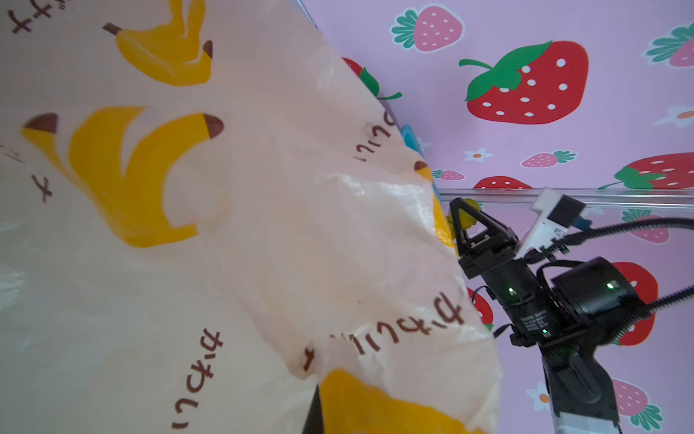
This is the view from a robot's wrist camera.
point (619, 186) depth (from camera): 65.5 centimeters
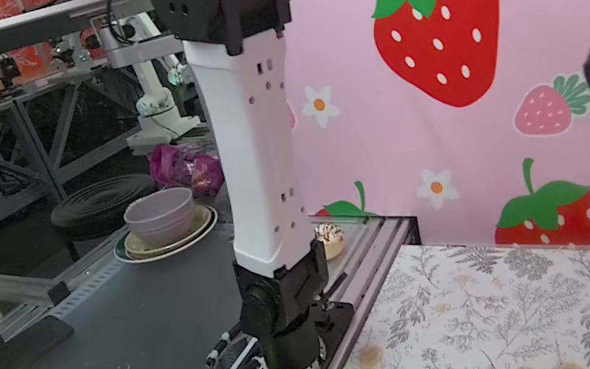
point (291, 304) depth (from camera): 46.5 centimeters
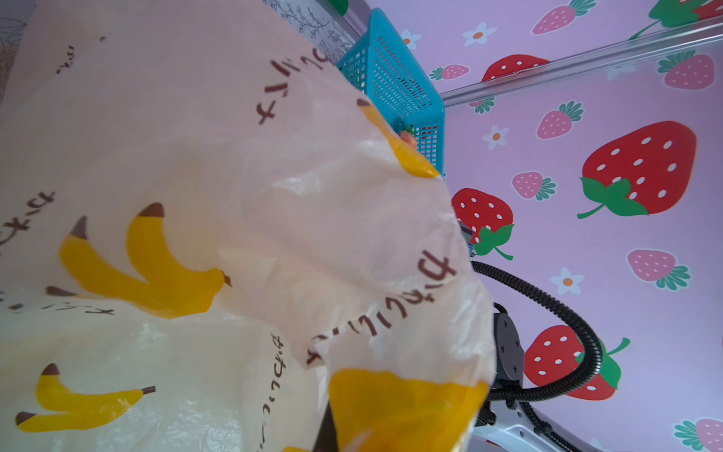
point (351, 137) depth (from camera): 6.8 centimeters
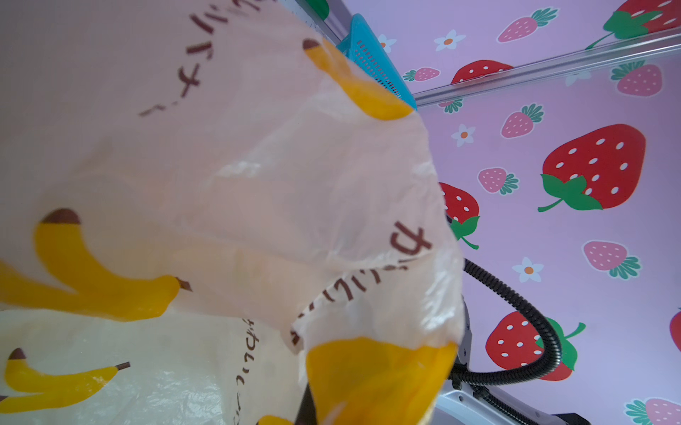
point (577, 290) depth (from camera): 58.1 centimeters
